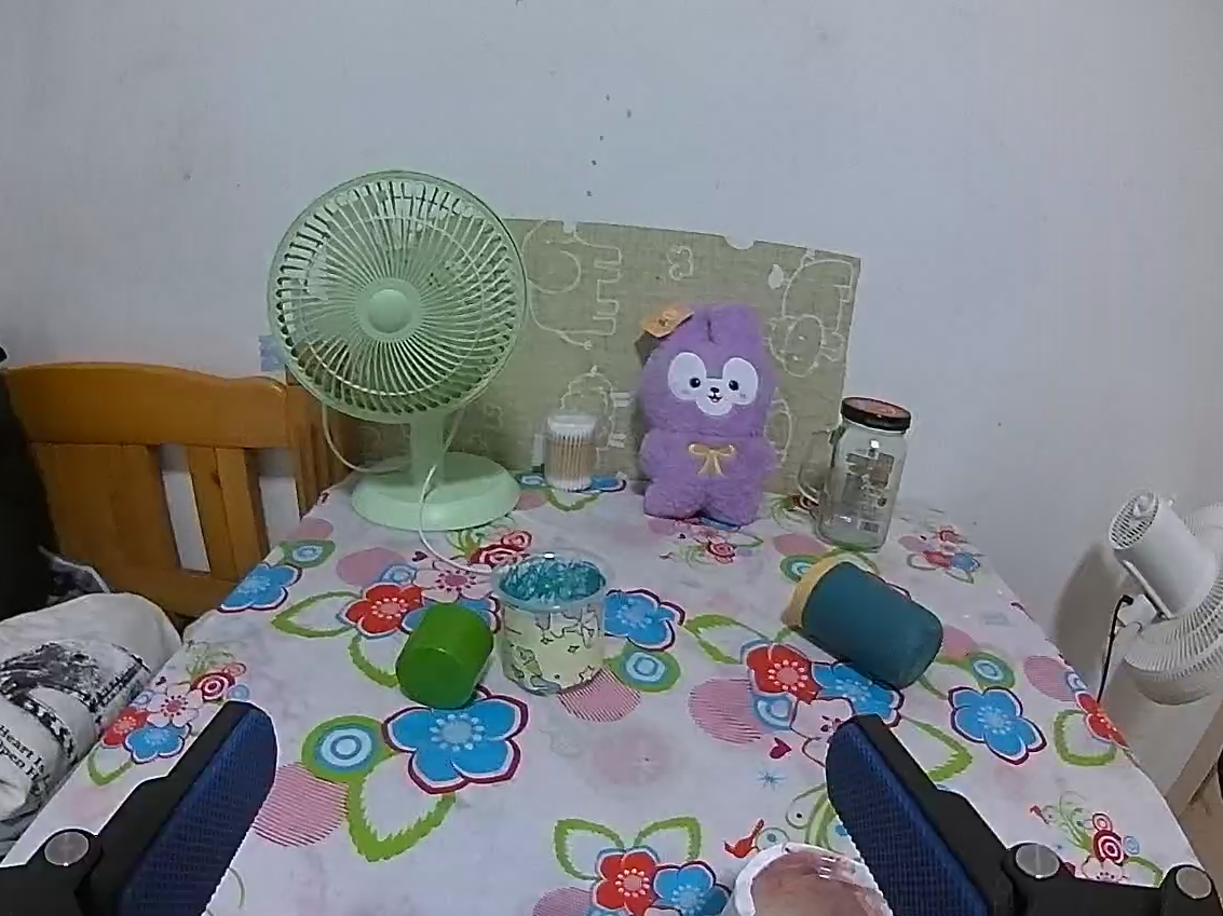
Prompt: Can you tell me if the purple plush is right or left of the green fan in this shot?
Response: right

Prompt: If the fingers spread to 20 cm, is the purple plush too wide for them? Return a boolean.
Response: false

